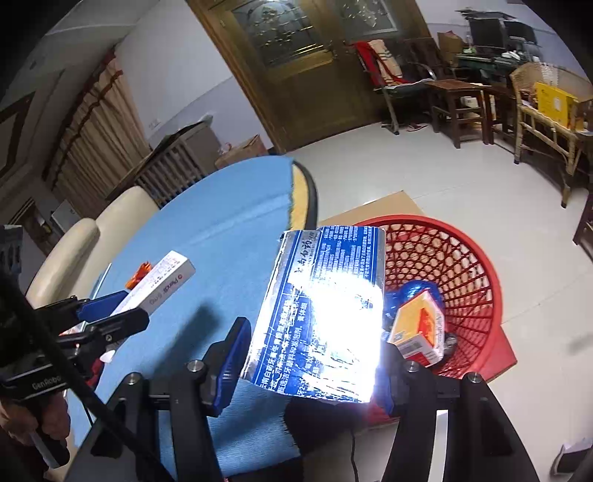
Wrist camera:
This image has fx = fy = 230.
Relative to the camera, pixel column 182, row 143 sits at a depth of 5 feet.
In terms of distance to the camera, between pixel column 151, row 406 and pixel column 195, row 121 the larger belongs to pixel column 195, row 121.
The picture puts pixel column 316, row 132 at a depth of 8 feet.
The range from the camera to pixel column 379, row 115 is 7 feet.
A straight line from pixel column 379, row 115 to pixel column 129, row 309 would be 9 feet long.
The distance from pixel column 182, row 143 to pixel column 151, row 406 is 7 feet.
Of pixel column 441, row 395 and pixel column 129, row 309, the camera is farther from pixel column 129, row 309.
